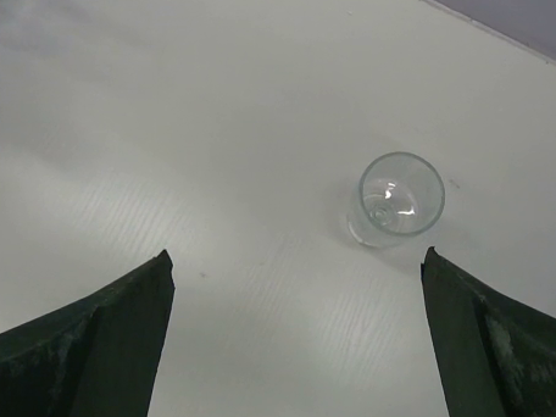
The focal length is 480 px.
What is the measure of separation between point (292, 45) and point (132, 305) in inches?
17.63

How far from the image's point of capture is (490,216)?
1.549ft

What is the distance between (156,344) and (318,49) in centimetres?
44.0

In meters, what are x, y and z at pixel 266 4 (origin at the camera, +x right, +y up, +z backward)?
(-0.012, 0.226, -0.528)

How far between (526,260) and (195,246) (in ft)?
1.077

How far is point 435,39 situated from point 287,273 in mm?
306

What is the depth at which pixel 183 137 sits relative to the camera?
493 mm

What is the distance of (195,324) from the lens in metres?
0.452

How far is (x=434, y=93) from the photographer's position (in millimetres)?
503

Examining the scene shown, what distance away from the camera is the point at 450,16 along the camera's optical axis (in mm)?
524

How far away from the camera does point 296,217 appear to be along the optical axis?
474 mm

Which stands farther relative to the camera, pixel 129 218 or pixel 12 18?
pixel 12 18

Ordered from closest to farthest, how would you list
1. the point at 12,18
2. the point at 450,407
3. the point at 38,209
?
1. the point at 450,407
2. the point at 38,209
3. the point at 12,18

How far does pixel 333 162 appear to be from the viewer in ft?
1.595

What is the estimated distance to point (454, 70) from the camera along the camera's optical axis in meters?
0.509

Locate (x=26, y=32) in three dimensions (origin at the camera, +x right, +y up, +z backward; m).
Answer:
(-0.265, 0.186, -0.521)

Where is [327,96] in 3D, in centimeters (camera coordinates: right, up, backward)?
(5.3, 11.8, -50.3)

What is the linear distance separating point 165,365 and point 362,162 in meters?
0.270

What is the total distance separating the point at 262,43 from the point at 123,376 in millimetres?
459

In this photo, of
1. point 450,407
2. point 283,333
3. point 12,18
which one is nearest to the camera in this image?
point 450,407

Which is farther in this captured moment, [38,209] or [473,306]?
[38,209]

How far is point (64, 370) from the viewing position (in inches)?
3.47
